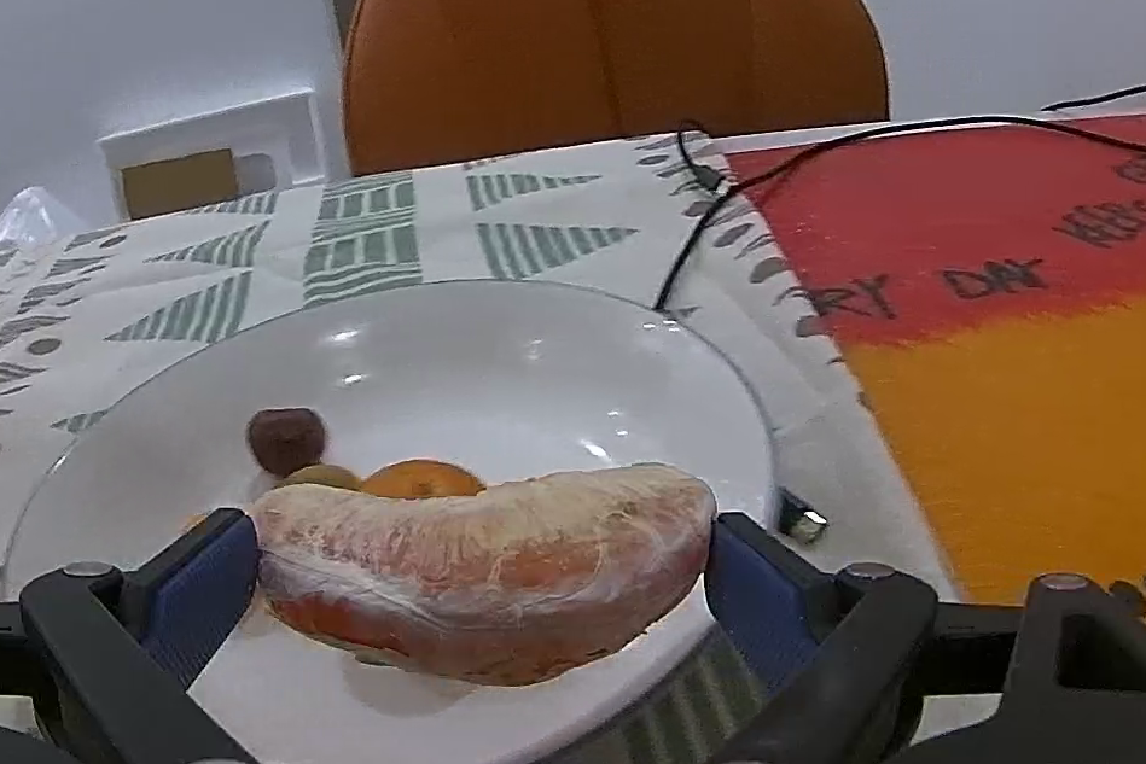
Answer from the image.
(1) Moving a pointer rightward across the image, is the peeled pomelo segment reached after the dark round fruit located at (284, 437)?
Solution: yes
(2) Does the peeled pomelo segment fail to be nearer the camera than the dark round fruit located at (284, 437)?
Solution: no
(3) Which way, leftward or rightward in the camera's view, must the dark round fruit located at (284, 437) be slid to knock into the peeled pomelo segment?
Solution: rightward
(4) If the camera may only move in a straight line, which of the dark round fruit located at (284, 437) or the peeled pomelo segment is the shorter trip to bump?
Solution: the peeled pomelo segment
